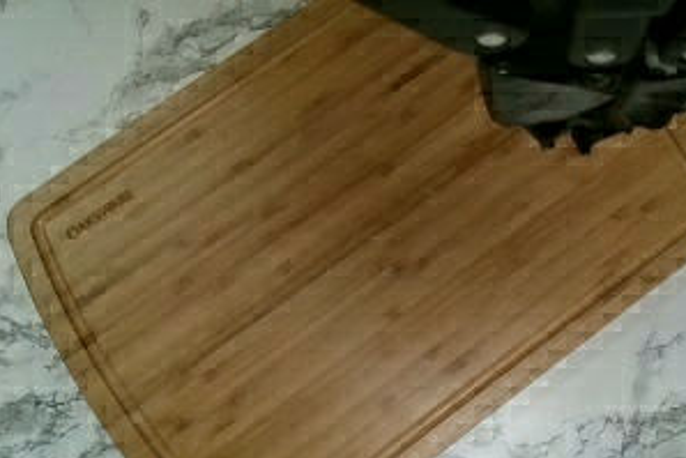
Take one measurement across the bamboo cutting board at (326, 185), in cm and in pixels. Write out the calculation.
True size ≈ 29.2 cm
Endpoints: (229, 60), (497, 406)
Apparent size = √((497 - 229)² + (406 - 60)²) = 438 px
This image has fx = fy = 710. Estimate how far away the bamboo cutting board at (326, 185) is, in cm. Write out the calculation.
Distance from the camera = focal length × true size / apparent size = 710 × 29.2 / 438 = 47.3 cm
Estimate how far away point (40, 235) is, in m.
0.470
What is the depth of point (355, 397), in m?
0.446
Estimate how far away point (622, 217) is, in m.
0.466
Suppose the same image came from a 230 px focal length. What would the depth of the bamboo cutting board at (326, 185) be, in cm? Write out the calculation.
Distance from the camera = focal length × true size / apparent size = 230 × 29.2 / 438 = 15.3 cm
